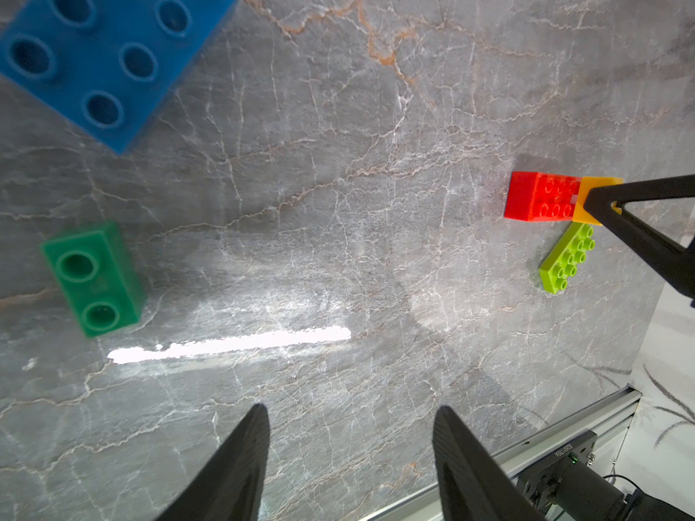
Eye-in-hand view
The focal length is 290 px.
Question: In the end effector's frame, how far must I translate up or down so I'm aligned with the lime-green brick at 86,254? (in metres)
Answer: Up by 0.05 metres.

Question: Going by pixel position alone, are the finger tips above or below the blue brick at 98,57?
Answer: Below.

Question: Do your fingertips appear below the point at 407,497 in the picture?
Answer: No.

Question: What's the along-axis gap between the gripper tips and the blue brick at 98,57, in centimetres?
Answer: 3 centimetres.

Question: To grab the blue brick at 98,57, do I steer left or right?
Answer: Left.

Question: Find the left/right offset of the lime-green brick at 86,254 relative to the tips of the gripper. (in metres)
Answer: Left by 0.08 metres.

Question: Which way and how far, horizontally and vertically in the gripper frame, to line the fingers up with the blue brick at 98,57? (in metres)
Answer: Left by 0.07 metres, then up by 0.10 metres.

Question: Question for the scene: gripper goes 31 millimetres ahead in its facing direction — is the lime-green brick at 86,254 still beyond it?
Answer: No.

